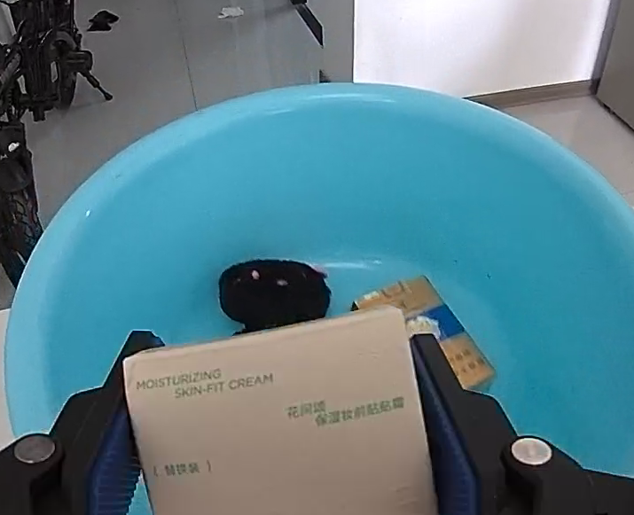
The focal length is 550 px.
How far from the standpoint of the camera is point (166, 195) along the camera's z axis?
0.298 metres

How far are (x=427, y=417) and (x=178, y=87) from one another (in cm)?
196.8

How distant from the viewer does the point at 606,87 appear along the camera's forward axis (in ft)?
5.584

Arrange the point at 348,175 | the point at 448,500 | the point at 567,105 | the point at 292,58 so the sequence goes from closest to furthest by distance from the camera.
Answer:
the point at 448,500
the point at 348,175
the point at 567,105
the point at 292,58

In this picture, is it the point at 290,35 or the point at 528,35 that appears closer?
the point at 528,35

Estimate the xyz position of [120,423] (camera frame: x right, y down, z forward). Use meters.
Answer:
(-0.034, 0.030, 0.088)

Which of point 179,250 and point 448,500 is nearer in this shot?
point 448,500

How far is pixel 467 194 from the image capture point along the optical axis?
324 mm

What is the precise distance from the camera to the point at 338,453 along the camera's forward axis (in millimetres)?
89

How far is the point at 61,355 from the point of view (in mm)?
219

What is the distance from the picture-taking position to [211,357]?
91mm

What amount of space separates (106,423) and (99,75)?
7.168 feet

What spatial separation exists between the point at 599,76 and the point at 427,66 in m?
0.735

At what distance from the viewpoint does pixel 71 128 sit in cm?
174.0

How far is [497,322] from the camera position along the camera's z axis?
1.079 ft

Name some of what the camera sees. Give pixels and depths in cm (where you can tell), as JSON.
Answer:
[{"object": "blue basin", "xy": [576, 245], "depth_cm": 27.1}, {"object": "yellow-and-blue packet", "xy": [448, 329]}, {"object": "black hair tie", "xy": [275, 289]}, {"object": "beige cream box", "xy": [284, 444], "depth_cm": 8.9}]

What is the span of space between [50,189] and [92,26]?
116.6cm

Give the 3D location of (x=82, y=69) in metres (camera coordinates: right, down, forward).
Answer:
(-0.777, -0.616, 1.614)
